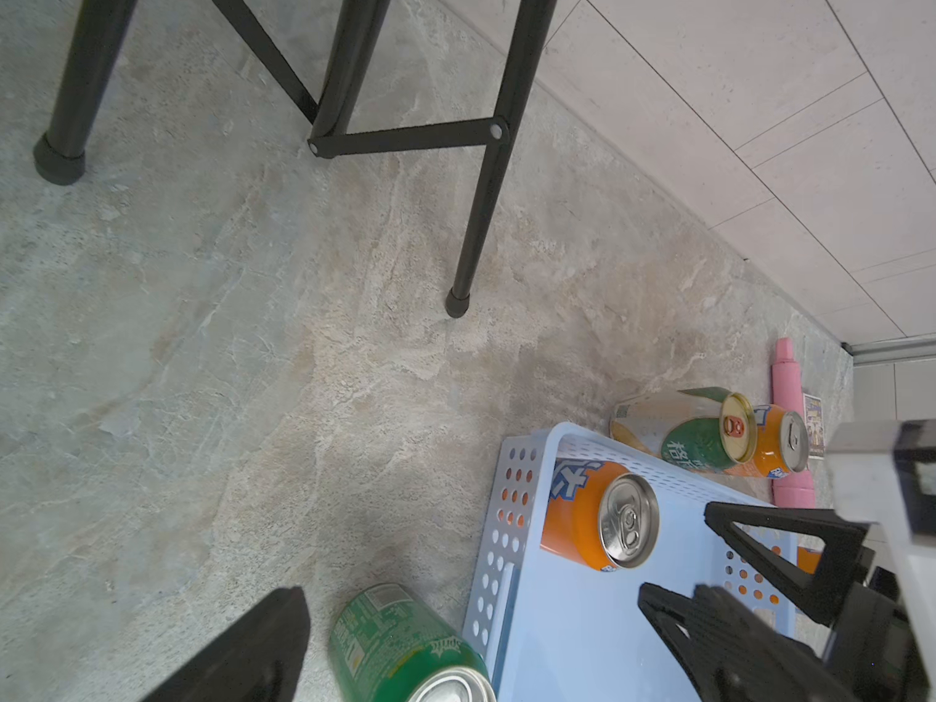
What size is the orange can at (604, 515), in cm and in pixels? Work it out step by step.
Real span ≈ 7.2 cm
Edges: (548, 505), (659, 526)
Span in the image = sqrt((659 - 548)^2 + (526 - 505)^2) = 113 px
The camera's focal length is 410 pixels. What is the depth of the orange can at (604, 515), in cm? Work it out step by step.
Distance = focal length * real span / span in the image = 410 * 7.2 / 113 = 26.1 cm
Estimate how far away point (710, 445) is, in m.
0.335
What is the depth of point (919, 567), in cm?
15.3
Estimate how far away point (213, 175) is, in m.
0.258
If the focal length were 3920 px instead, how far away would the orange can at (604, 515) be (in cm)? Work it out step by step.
Distance = focal length * real span / span in the image = 3920 * 7.2 / 113 = 249.8 cm
